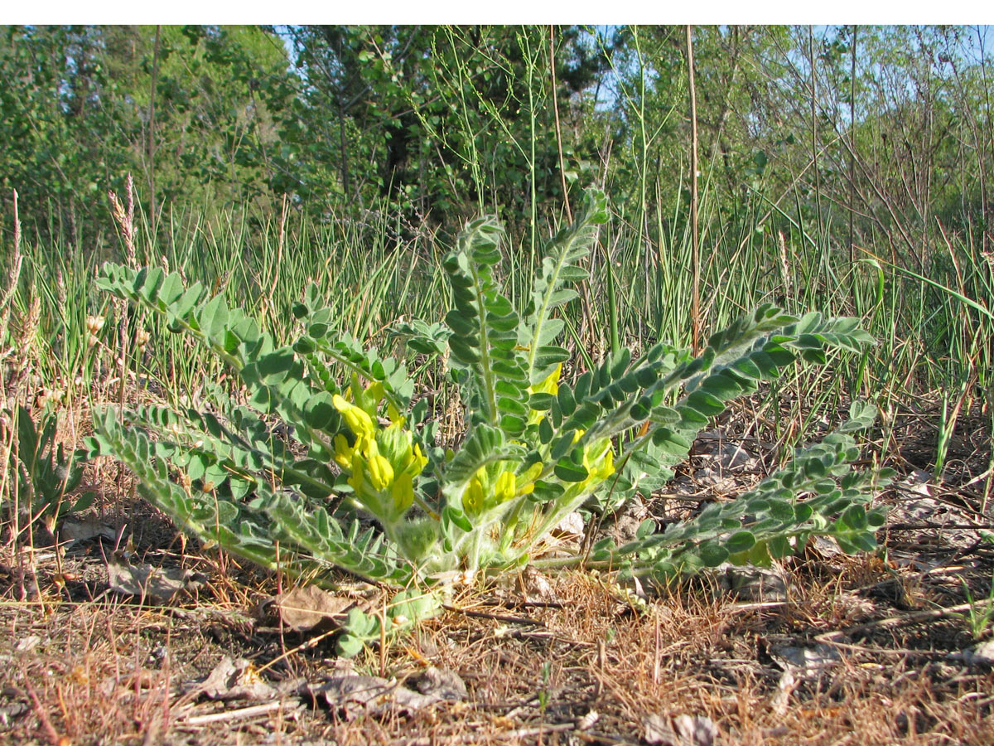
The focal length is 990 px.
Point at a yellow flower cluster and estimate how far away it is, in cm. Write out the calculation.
Location: (378, 454)
Endpoints: (354, 384), (398, 517)
Apparent size = √((398 − 354)² + (517 − 384)²) = 140 px
Physical size ≈ 6.5 cm
Distance = focal length × physical size ÷ apparent size = 990 × 6.5 ÷ 140 = 46.0 cm
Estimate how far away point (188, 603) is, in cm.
47.6
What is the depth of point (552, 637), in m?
0.45
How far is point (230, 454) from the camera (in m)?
0.50
